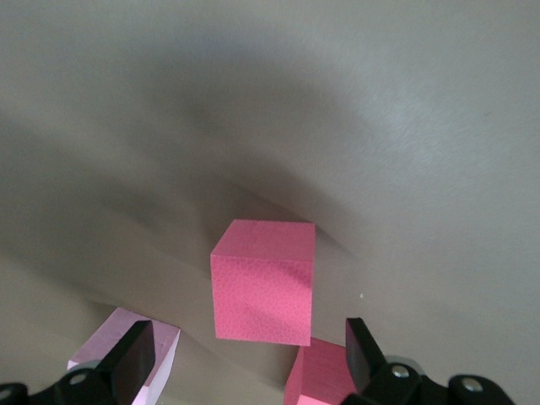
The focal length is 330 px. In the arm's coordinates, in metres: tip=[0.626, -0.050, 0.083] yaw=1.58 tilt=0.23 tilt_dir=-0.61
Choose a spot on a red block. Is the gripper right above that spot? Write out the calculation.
Red block: pixel (261, 261)
Where the gripper would land: (260, 289)
Gap right in the image: about 0.001 m
Gap up in the image: about 0.019 m
Image right, in the arm's axes = (cos(yaw), sin(yaw)) = (cos(1.58), sin(1.58)) = (-0.009, 1.000)
Image up, in the arm's axes = (-sin(yaw), cos(yaw)) = (-1.000, -0.009)
Move = gap right * image right + gap up * image up = 0.001 * (-0.009, 1.000) + 0.019 * (-1.000, -0.009) = (-0.019, 0.001) m
Target = tip + move = (0.626, -0.050) + (-0.019, 0.001) = (0.607, -0.049) m
Distance to move = sqrt((-0.019)^2 + 0.001^2) = 0.019 m
Lined up (within 0.02 m)? 0.019 < 0.02, so yes
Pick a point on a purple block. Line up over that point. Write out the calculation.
Purple block: pixel (99, 343)
Where the gripper would land: (260, 289)
Gap right in the image: about -0.127 m
Gap up in the image: about -0.066 m
Image right, in the arm's axes = (cos(yaw), sin(yaw)) = (cos(1.58), sin(1.58)) = (-0.009, 1.000)
Image up, in the arm's axes = (-sin(yaw), cos(yaw)) = (-1.000, -0.009)
Move = gap right * image right + gap up * image up = -0.127 * (-0.009, 1.000) + (-0.066) * (-1.000, -0.009) = (0.067, -0.126) m
Target = tip + move = (0.626, -0.050) + (0.067, -0.126) = (0.693, -0.176) m
Distance to move = sqrt(0.067^2 + (-0.126)^2) = 0.143 m
Lined up already (within 0.02 m)? 0.143 >= 0.02, so no
